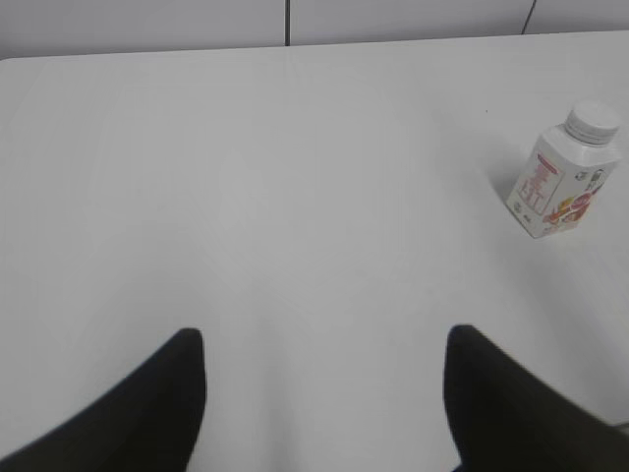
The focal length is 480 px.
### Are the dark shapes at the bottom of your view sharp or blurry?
Blurry

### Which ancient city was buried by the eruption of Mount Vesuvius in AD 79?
Pompeii

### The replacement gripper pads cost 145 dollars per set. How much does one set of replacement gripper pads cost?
145 dollars

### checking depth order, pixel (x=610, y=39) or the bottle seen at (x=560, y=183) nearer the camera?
the bottle seen at (x=560, y=183)

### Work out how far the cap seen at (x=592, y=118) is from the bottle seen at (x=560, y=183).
about 5.9 cm

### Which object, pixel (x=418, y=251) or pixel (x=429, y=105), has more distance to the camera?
pixel (x=429, y=105)

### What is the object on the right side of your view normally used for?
Holding a drink or other liquid

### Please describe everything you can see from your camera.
I see a plain, pale surface that is mostly empty, with a small white bottle with red and orange markings standing toward the right. Two dark, blurry gripper fingers reach in from the bottom, and there are thin dark lines along the top edge.

